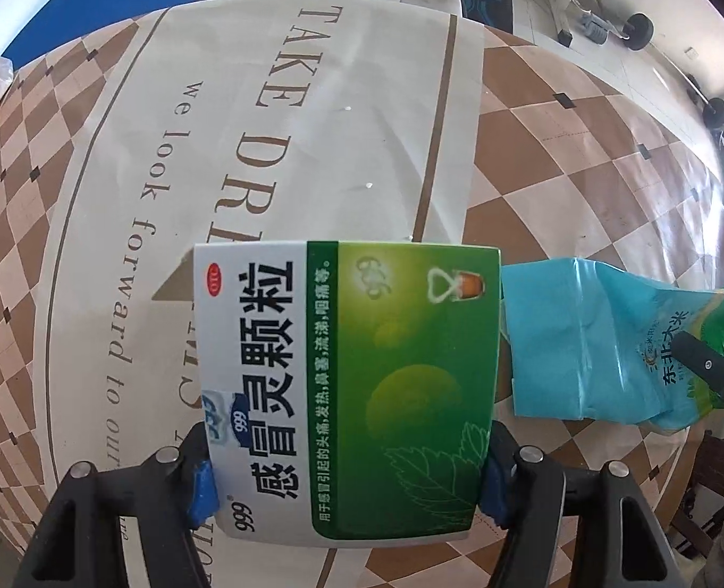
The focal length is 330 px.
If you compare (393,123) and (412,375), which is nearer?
(412,375)

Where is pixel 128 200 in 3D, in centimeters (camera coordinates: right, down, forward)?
(-13.4, -5.6, 14.8)

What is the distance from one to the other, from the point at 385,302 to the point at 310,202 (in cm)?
9.0

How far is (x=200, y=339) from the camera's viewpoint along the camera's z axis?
0.079m

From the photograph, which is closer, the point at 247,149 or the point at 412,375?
the point at 412,375

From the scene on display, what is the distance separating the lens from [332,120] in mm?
155

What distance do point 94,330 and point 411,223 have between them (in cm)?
18.8

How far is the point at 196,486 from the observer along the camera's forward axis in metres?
0.068

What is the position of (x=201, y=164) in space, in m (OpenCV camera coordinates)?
(-0.086, -0.071, 0.151)

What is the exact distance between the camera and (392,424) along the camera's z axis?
0.079m

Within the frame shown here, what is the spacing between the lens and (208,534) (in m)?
0.137

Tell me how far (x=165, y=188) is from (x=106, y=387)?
0.121m

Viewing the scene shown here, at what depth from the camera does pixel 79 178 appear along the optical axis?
0.143 m

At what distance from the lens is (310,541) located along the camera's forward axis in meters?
0.081

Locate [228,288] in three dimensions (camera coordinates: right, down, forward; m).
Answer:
(-0.034, -0.001, 0.079)

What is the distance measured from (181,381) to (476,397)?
139 millimetres

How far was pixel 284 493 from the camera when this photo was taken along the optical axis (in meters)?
0.079

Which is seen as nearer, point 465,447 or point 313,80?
point 465,447

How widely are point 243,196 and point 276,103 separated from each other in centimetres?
5.9

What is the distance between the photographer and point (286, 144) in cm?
15.3

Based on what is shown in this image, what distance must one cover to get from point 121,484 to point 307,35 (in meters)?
0.235
